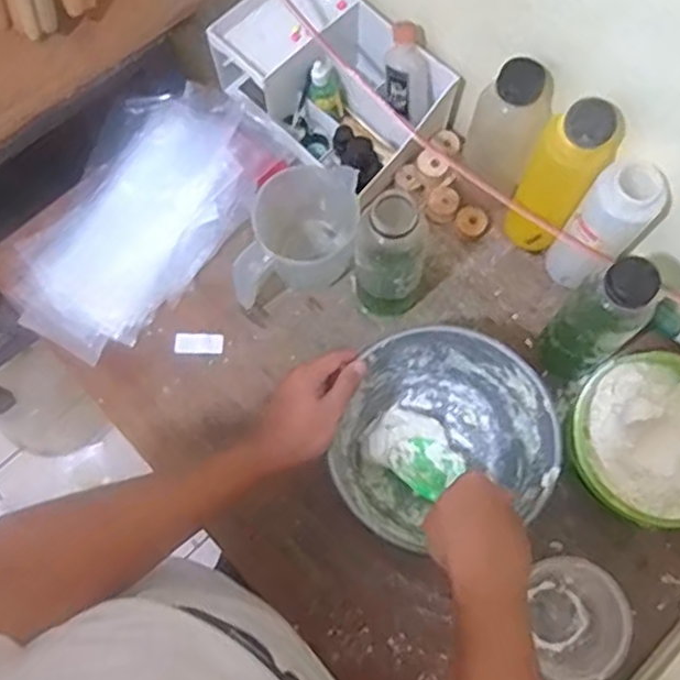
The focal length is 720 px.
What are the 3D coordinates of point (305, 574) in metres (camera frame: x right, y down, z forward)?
(-0.033, 0.221, 0.678)

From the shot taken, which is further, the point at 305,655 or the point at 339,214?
the point at 339,214

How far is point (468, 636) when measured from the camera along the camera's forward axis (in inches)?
16.89

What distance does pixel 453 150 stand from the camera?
78.4 cm

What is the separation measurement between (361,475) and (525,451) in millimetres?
157

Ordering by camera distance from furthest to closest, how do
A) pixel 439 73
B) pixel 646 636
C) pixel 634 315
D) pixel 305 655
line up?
pixel 439 73 → pixel 646 636 → pixel 634 315 → pixel 305 655

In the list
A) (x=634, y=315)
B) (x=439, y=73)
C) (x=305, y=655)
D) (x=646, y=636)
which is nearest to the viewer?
(x=305, y=655)

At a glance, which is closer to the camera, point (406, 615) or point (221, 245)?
point (406, 615)

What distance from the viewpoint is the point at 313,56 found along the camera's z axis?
753mm

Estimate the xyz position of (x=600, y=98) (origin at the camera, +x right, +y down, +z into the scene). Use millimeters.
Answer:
(216, -201, 601)

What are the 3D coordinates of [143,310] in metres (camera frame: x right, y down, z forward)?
(-0.206, -0.031, 0.751)

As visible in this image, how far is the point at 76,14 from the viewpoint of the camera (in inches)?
28.93

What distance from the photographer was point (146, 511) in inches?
19.65

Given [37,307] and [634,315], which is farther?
[37,307]

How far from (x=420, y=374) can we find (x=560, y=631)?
26.8cm

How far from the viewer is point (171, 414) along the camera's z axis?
28.62 inches

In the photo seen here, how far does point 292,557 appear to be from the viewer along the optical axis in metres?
0.681

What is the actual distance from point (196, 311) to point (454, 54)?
0.375 m

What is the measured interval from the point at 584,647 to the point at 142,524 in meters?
0.418

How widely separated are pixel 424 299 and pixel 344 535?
255mm

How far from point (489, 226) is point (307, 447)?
1.123 ft

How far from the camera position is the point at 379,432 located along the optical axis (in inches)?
27.50

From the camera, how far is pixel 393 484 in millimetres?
703
